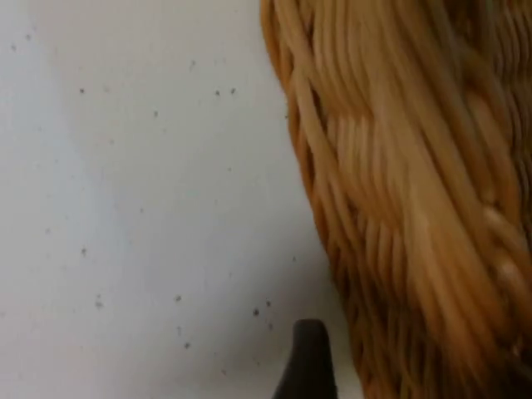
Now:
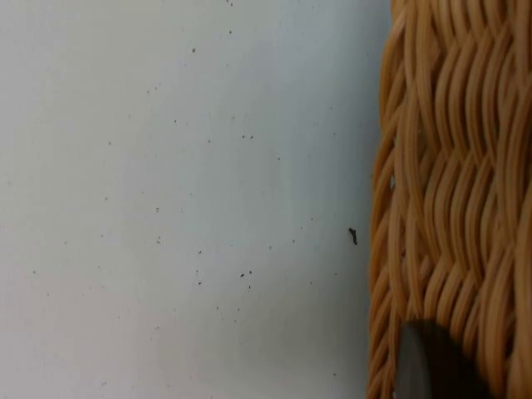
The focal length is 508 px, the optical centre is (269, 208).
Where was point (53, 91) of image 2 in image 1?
out of view
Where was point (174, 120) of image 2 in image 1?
[82, 92]
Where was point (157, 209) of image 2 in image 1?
[82, 251]
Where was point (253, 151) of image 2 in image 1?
[240, 118]
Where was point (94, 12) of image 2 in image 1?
out of view
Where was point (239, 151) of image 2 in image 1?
[215, 122]
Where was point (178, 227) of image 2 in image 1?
[127, 270]
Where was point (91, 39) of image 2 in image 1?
out of view
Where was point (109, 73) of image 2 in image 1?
out of view
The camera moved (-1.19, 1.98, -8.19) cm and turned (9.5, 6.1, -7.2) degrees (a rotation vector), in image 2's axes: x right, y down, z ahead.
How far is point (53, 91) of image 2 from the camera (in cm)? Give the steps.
Same point in image 1: out of view, so can't triangulate
Depth: about 15.7 cm
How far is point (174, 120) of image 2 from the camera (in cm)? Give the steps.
Same point in image 1: (82, 92)
Lens distortion: small
Corrected for the turn = (82, 92) rotated by (-9.5, -6.1, 7.2) degrees = (36, 149)
Shift in x = 36 - 174 = -138 px
Pixels from centre = 36 - 269 = -233 px
Depth = (focal length * move right - pixels from centre * move ahead) / shift = (508 * (-1.19) - (-233) * (-8.19)) / (-138) = (-604.52 - 1908.27) / (-138) = -2512.79 / (-138) = 18.2 cm
